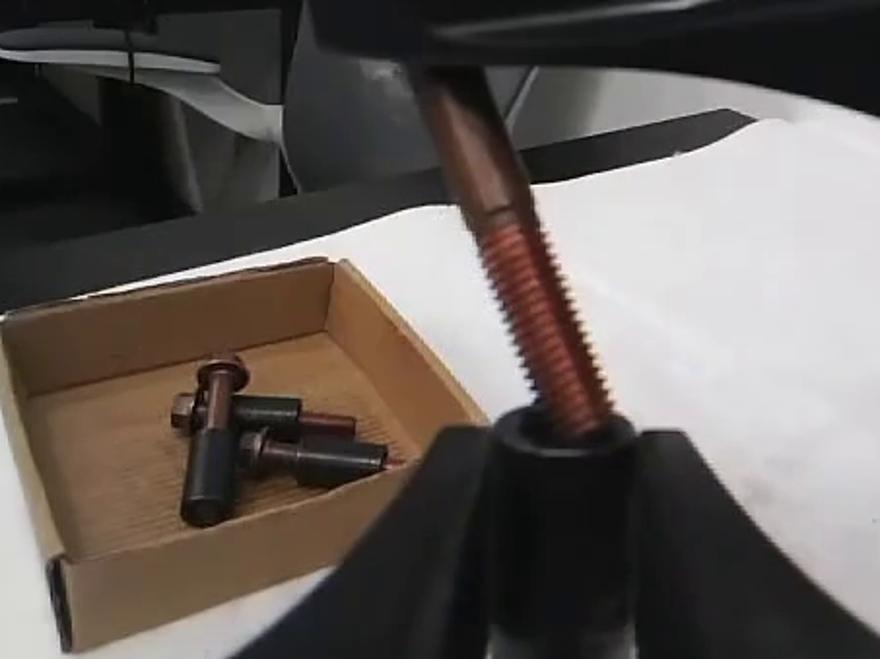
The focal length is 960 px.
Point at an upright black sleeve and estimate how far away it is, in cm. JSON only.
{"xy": [556, 642], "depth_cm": 10.8}
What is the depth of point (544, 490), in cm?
10.5
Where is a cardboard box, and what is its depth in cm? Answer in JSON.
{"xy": [28, 350], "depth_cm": 41.4}
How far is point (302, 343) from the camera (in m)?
0.48
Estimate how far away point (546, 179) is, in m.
0.72
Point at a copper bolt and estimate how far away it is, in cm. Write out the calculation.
Pixel: (531, 325)
Edge pixels: (442, 71), (590, 430)
Apparent size = √((590 − 442)² + (430 − 71)²) = 388 px
Actual size ≈ 4.7 cm
Distance = focal length × actual size / apparent size = 960 × 4.7 / 388 = 11.6 cm
